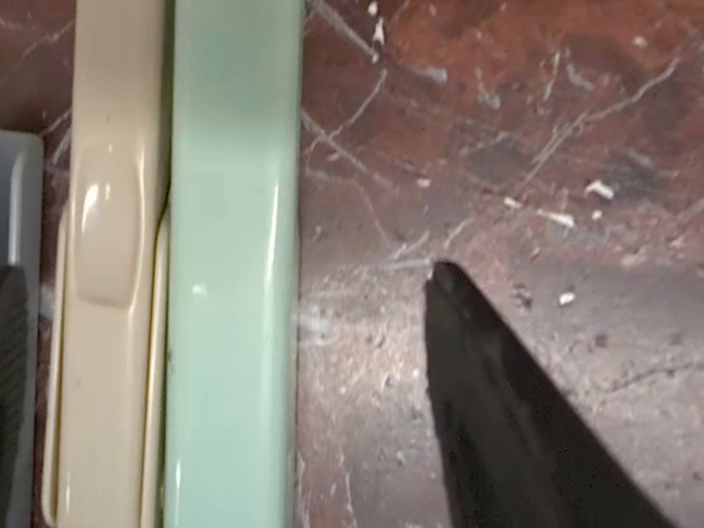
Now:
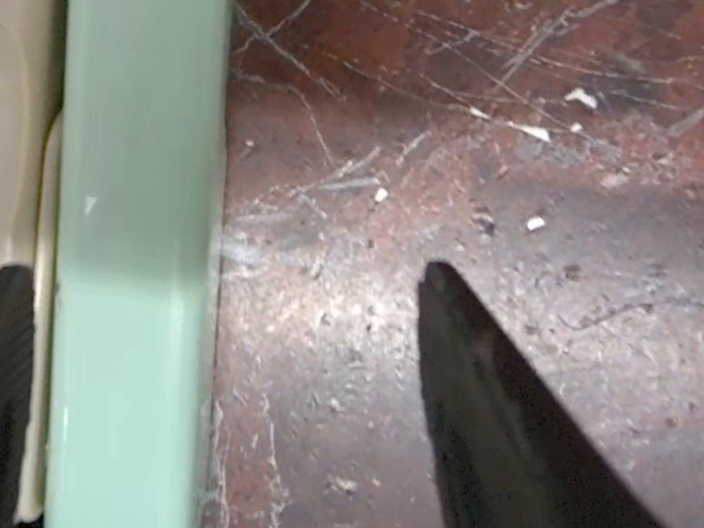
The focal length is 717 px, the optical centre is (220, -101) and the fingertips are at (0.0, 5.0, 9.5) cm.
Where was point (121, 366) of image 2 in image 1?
[222, 423]
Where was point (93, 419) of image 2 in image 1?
[199, 469]
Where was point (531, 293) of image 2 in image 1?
[567, 359]
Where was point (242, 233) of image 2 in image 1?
[315, 307]
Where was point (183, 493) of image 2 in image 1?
out of view
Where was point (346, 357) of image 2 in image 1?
[409, 415]
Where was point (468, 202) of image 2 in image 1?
[506, 280]
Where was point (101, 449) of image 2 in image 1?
[206, 495]
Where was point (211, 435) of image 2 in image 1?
[296, 484]
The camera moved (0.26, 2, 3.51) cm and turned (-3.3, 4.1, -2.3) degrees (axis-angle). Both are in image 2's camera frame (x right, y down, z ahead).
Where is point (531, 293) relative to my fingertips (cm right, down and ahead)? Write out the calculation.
Match in image 1: (567, 359)
Lens distortion: small
Corrected for the turn = (567, 359) rotated by (3.3, -4.1, 2.3) degrees = (479, 302)
Parallax in x = 479 - 531 = -52 px
Pixels from centre = 479 - 220 = 259 px
Depth = (focal length * move right - pixels from centre * move ahead) / parallax = (717 * 0.26 - 259 * 3.51) / (-52) = (186.42 - 909.09) / (-52) = -722.67 / (-52) = 13.9 cm
Right of the camera ≈ 6.1 cm
Down from the camera ≈ 7.2 cm
From the fingertips = (right, down, depth) - fingertips = (6.1, 7.2, 13.9) - (0.0, 5.0, 9.5) = (6.1, 2.2, 4.4) cm
Would the fingertips close on that exact spot? no
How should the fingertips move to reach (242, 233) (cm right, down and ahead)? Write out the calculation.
Match in image 1: (315, 307)
Lens distortion: small, but non-square pixels can throw off triangulation
Depth ≈ 15.3 cm
Right of the camera ≈ 0.5 cm
Down from the camera ≈ 6.7 cm
From the fingertips = (right, down, depth) - fingertips = (0.5, 6.7, 15.3) - (0.0, 5.0, 9.5) = (0.5, 1.7, 5.8) cm
Would the fingertips close on that exact spot? no
